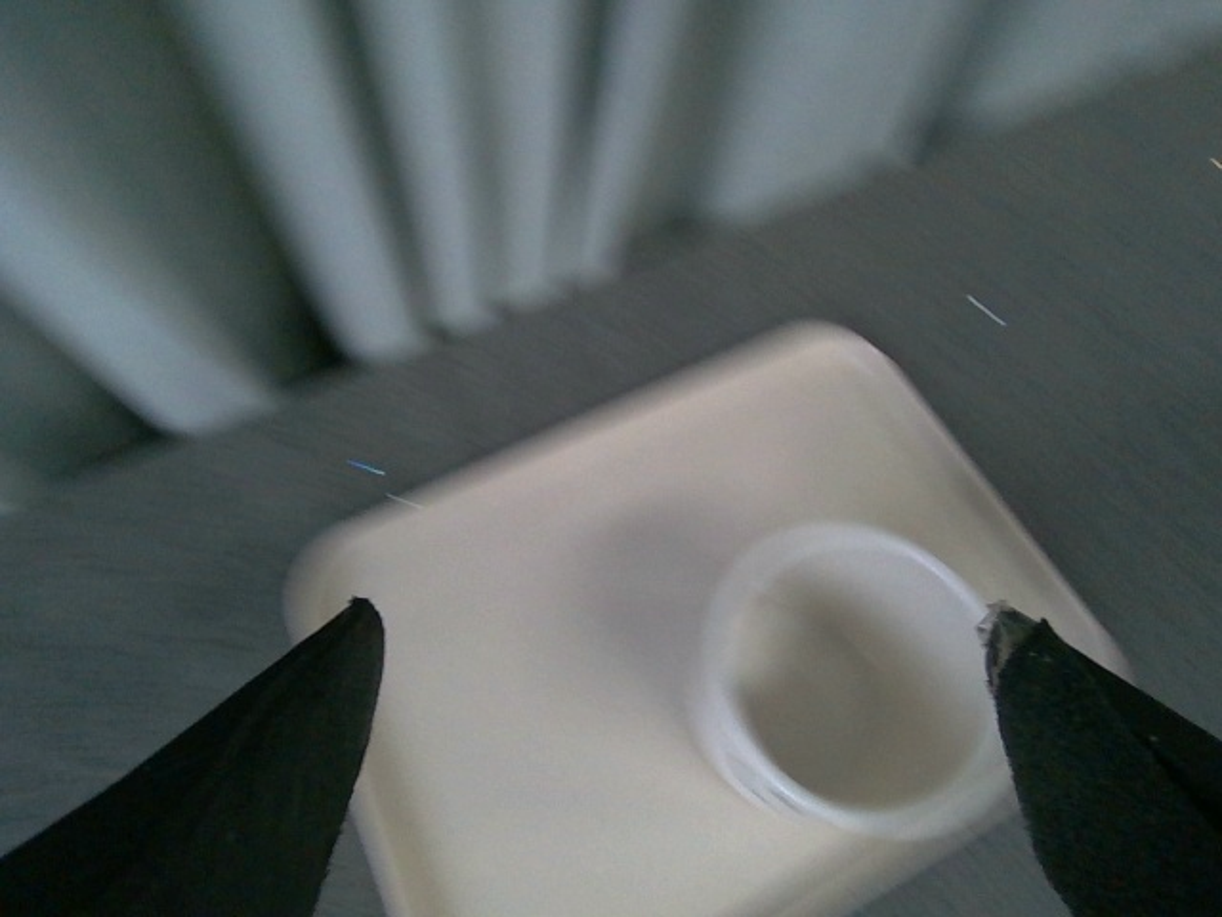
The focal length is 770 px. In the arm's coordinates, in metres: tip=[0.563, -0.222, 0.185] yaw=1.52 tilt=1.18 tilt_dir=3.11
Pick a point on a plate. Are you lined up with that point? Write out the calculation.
Plate: pixel (537, 669)
Where the gripper would land, going straight down: (639, 902)
Gap right in the image ≈ -0.044 m
Gap up in the image ≈ 0.090 m
Image right, in the arm's axes = (cos(yaw), sin(yaw)) = (cos(1.52), sin(1.52)) = (0.051, 0.999)
Image up, in the arm's axes = (-sin(yaw), cos(yaw)) = (-0.999, 0.051)
Move = gap right × image right + gap up × image up = -0.044 × (0.051, 0.999) + 0.090 × (-0.999, 0.051) = (-0.092, -0.039) m
Target = tip + move = (0.563, -0.222) + (-0.092, -0.039) = (0.471, -0.261) m
Length of the move = √((-0.092)² + (-0.039)²) = 0.100 m
Lined up (within 0.02 m)? 0.100 ≥ 0.02, so no
